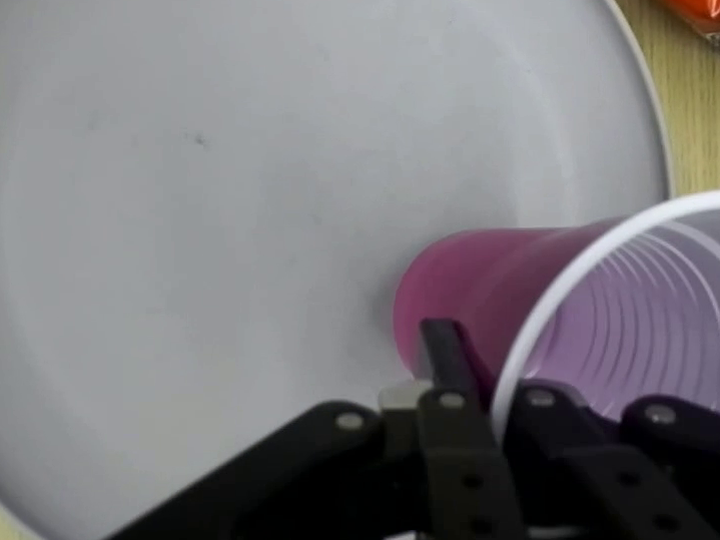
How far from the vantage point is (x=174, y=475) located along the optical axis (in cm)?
24.9

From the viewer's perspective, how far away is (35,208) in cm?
24.1

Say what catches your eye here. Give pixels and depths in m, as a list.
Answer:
- plate [195,237]: 0.249 m

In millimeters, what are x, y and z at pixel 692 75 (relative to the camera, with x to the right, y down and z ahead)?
(123, -72, 280)

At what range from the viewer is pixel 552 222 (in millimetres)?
266

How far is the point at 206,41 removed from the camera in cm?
24.8

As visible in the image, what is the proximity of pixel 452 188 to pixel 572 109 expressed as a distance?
2.01 inches

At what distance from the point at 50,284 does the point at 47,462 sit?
60mm

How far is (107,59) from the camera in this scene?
24.3 cm

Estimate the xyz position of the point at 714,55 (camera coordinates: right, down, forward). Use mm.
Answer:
(131, -79, 281)

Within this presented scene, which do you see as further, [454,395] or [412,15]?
[412,15]

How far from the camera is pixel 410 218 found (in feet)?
0.85

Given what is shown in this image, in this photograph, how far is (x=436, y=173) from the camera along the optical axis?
26.1cm

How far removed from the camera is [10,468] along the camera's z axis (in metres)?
0.23

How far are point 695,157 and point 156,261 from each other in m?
0.20

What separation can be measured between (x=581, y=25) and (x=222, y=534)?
0.745 ft

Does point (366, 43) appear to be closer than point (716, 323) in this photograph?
No

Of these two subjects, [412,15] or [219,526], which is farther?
[412,15]
